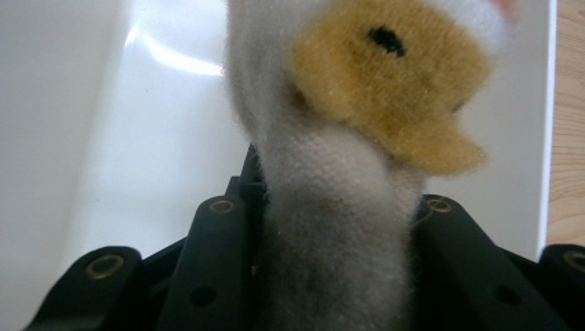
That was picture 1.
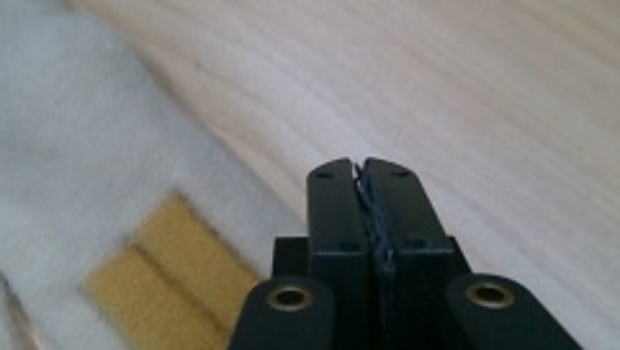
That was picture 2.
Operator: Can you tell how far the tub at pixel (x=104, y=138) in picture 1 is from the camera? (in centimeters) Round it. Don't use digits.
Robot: seventeen centimetres
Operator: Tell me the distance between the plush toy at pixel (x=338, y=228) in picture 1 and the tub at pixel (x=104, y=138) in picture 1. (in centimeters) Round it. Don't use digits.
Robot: sixteen centimetres
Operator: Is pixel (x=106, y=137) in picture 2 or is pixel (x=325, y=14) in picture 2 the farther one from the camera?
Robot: pixel (x=325, y=14) in picture 2
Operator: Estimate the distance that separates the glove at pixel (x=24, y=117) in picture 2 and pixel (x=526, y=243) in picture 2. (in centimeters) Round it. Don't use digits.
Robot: fifteen centimetres
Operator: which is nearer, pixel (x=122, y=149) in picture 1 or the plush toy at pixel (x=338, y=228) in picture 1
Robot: the plush toy at pixel (x=338, y=228) in picture 1
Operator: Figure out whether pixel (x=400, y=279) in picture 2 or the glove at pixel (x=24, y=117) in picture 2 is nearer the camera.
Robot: pixel (x=400, y=279) in picture 2
